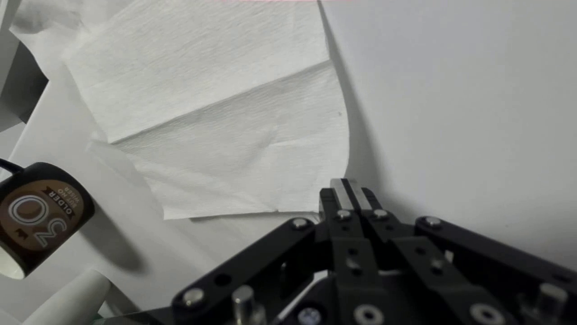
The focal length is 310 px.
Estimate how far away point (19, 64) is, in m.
0.40
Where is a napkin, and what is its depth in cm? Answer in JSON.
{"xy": [252, 148], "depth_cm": 22.5}
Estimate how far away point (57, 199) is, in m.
0.32
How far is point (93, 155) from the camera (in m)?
0.30
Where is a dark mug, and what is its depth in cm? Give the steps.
Position in the image: (43, 217)
Edges: (47, 163), (47, 257)
Size in pixels = 257 - 163 = 94 px
Actual size ≈ 10.0 cm
Distance = focal length × actual size / size in pixels = 310 × 10.0 / 94 = 33.0 cm
